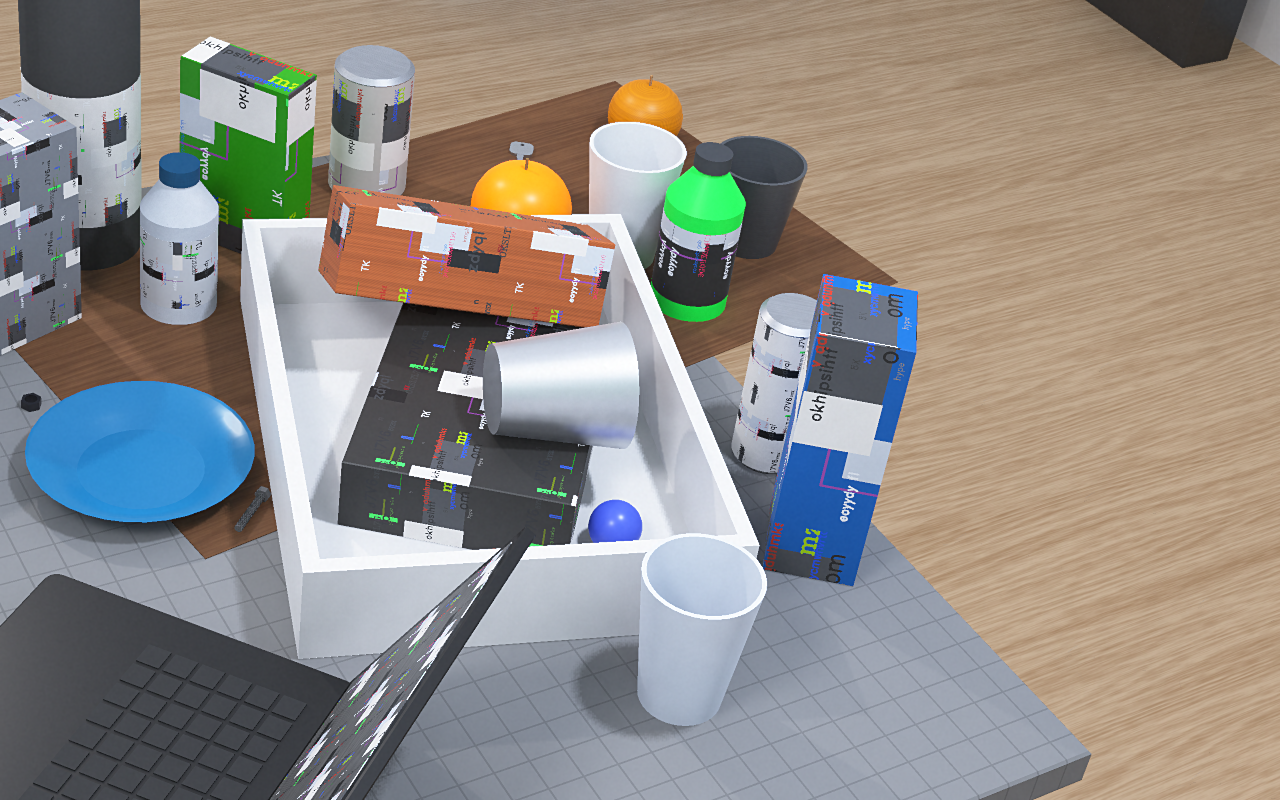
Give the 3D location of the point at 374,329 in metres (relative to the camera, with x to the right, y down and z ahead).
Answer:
(-0.207, -0.055, 1.639)

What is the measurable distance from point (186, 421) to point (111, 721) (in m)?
0.298

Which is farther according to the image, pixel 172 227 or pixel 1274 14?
pixel 1274 14

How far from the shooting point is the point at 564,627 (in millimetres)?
1390

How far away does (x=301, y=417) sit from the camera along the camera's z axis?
154.0cm

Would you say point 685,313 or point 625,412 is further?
point 685,313

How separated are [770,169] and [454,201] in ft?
0.899

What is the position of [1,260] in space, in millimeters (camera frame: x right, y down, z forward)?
(-459, -100, 1507)

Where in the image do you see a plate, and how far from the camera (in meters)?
(139, 451), 1.483 meters

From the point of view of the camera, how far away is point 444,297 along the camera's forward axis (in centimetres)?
153.6

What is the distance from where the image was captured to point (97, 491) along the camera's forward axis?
1.444 meters

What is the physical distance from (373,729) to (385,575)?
22.5 cm

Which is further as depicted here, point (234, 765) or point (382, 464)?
point (382, 464)

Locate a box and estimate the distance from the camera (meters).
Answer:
(841, 428), 1.400 meters

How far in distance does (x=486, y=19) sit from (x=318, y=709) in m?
2.911

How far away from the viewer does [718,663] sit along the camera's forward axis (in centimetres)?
131.2

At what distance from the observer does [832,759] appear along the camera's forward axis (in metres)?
1.345

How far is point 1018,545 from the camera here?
3.009m

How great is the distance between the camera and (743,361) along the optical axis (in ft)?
10.744
